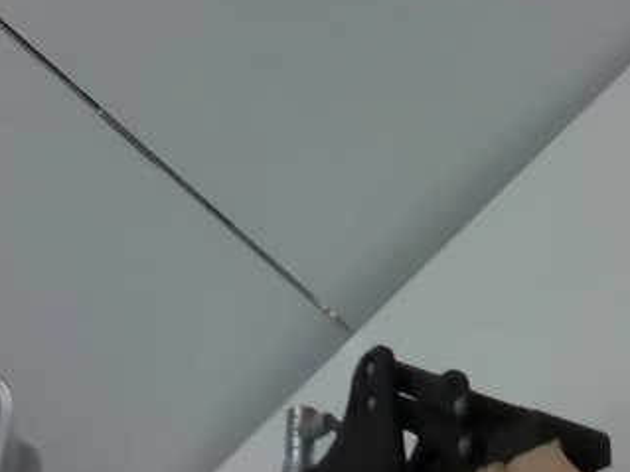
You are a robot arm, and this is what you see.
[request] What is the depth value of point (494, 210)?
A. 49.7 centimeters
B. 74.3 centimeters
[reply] B.
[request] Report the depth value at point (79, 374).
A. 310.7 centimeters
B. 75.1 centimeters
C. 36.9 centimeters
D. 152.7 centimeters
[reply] B.
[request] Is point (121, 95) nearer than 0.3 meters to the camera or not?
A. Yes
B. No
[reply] B.
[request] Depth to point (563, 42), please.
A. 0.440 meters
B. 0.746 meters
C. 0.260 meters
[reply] B.
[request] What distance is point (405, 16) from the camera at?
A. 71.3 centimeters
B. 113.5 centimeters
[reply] A.
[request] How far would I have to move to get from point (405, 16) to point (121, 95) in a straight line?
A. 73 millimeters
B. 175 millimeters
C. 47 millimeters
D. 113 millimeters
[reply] B.
